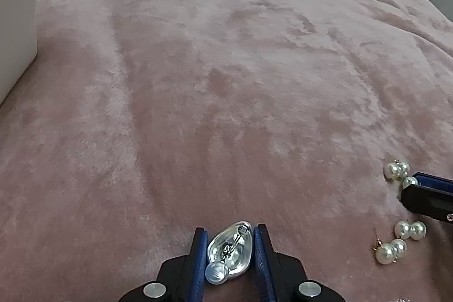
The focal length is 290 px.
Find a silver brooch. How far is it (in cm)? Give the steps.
Position in the image: (230, 251)
Edge pixels: (226, 281), (232, 224)
Size in the image = √((232 − 226)² + (281 − 224)²) = 57 px
True size ≈ 2.4 cm
Distance from the camera = focal length × true size ÷ size in the image = 290 × 2.4 ÷ 57 = 12.2 cm
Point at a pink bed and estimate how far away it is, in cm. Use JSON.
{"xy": [223, 51], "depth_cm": 19.9}
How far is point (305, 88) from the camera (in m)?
0.20
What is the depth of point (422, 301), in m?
0.13
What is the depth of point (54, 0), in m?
0.20
